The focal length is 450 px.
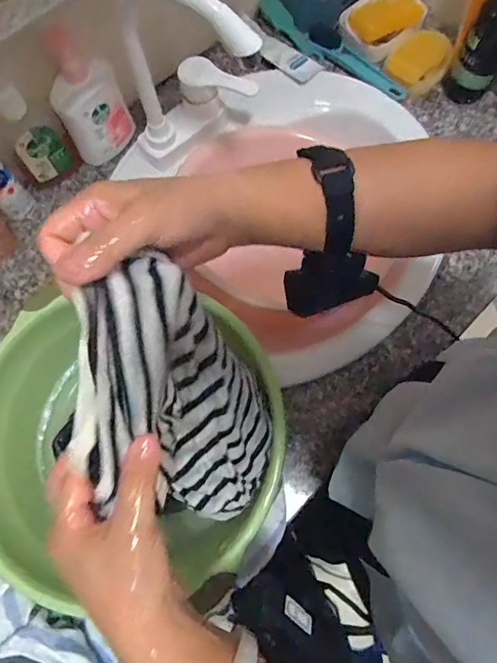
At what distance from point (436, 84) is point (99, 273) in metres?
0.690

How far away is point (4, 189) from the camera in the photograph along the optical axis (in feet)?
1.935

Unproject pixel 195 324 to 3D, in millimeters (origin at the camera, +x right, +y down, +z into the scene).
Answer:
(-37, -6, 320)

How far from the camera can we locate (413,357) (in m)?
0.595

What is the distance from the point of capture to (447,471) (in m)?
0.297

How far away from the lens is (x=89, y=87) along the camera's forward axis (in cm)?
56.9

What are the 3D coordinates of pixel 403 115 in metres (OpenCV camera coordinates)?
(0.242, -0.338, 0.686)

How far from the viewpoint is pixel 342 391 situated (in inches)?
23.05

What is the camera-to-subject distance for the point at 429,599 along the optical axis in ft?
0.893

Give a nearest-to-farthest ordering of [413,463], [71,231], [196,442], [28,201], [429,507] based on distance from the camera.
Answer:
[71,231] < [429,507] < [413,463] < [196,442] < [28,201]

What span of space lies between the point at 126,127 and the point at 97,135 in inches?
1.98

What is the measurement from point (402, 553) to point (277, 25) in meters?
0.789

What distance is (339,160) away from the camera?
293 mm

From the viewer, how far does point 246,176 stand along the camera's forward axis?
0.280 metres

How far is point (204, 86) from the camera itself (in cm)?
58.9

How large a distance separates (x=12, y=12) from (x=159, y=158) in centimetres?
26.2

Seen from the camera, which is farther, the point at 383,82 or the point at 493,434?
the point at 383,82

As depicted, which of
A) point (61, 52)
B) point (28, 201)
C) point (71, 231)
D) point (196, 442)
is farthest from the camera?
point (28, 201)

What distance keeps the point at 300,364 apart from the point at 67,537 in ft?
1.184

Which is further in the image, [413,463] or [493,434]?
[413,463]

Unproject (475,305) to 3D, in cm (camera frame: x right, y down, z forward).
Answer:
(30.7, -3.7, 60.6)

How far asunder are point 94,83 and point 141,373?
1.535 ft
